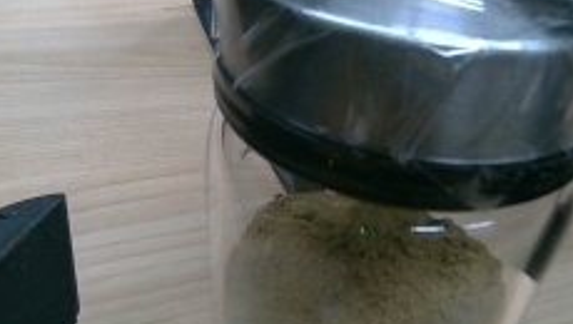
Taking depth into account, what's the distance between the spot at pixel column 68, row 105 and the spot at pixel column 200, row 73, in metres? Approximately 0.063 m
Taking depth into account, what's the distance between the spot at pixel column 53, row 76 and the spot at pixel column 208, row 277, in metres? Approximately 0.145 m
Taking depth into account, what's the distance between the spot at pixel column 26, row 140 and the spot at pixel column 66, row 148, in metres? Approximately 0.017 m
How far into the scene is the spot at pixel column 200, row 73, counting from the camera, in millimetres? Approximately 261 mm
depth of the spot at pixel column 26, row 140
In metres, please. Approximately 0.209 m
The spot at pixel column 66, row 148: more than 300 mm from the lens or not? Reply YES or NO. NO
